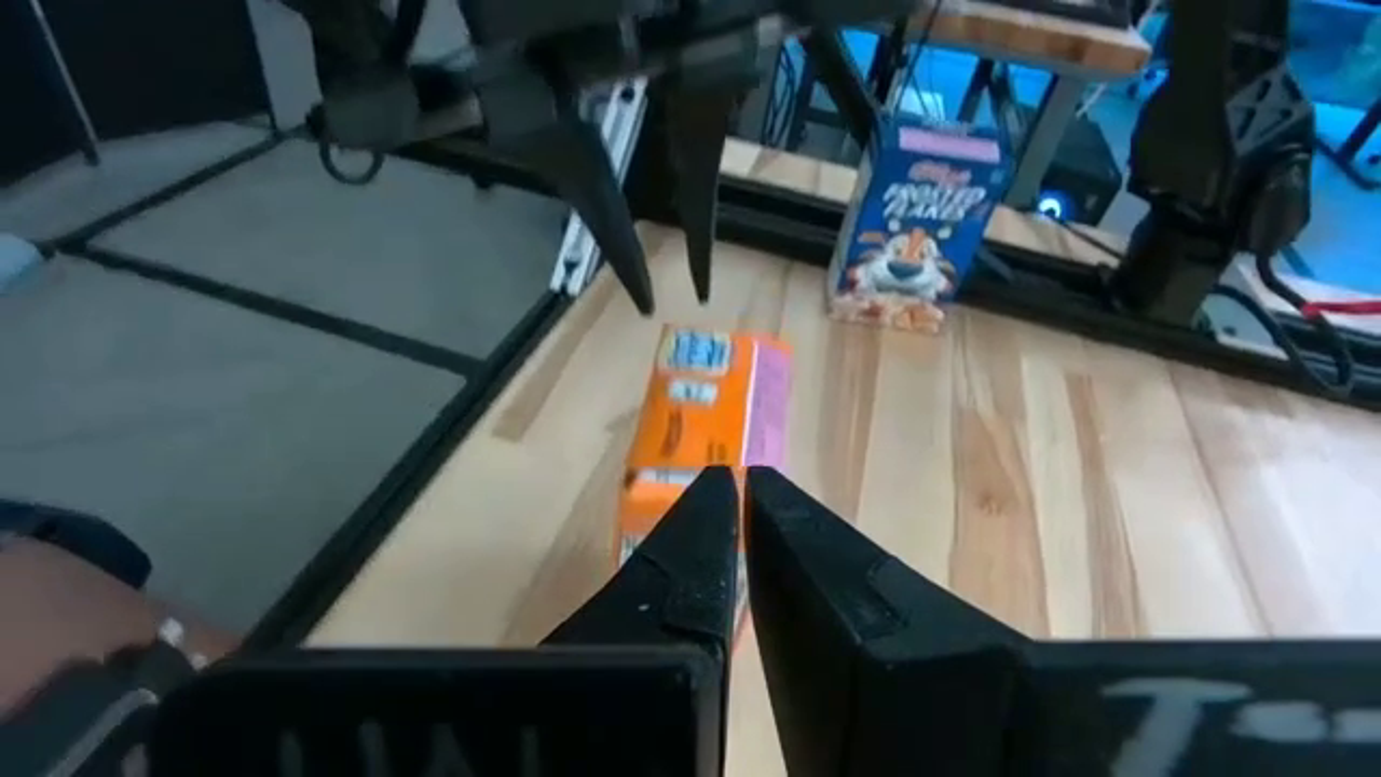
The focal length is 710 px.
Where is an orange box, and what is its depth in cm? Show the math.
Pixel: (713, 421)
Edges: (633, 441), (784, 463)
Size in pixels = √((784 − 633)² + (463 − 441)²) = 153 px
Actual size ≈ 4.2 cm
Distance from the camera = focal length × actual size ÷ size in pixels = 710 × 4.2 ÷ 153 = 19.5 cm
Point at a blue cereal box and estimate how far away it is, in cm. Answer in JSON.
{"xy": [933, 171], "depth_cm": 38.4}
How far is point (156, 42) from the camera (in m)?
2.267
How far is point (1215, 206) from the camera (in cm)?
40.2
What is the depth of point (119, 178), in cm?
208.2
